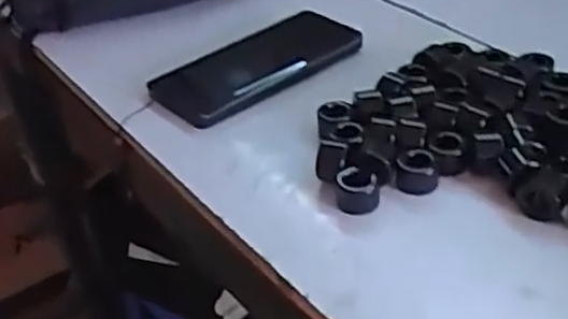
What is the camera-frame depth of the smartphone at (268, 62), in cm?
58.4
